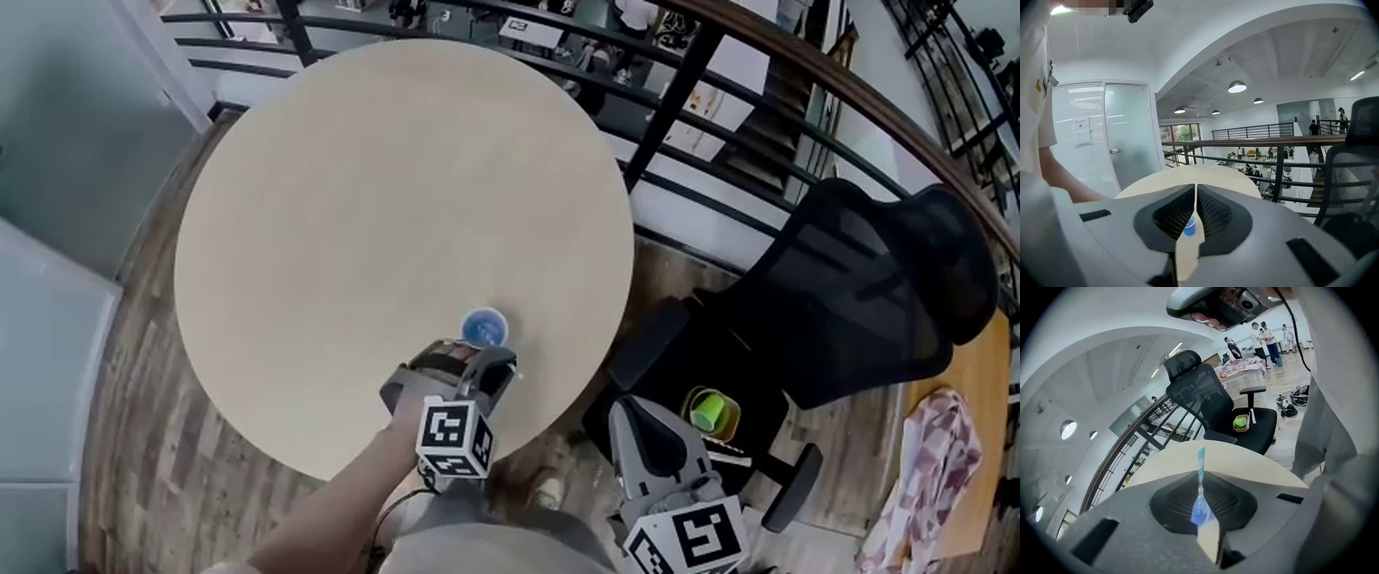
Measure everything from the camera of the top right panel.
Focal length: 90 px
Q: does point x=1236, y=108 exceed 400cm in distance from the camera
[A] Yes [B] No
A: A
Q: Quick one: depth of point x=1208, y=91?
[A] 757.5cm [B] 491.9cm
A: B
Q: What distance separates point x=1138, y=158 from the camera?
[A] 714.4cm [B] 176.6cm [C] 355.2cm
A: B
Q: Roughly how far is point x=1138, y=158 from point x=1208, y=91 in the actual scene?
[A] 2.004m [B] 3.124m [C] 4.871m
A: C
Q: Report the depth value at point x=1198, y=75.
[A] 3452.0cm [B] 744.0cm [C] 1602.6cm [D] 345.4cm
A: D
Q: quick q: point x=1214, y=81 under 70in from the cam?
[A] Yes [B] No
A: B
